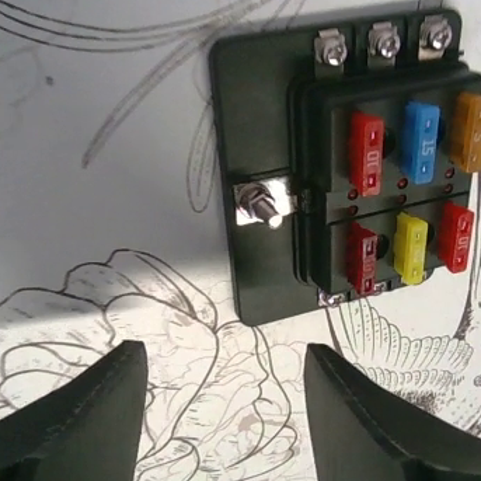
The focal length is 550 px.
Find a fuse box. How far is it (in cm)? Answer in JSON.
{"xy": [355, 119], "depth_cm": 13.2}
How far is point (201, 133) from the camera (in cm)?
14.6
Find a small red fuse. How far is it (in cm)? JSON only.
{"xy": [361, 241], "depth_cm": 14.4}
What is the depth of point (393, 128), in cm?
13.9
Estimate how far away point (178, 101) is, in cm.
14.0
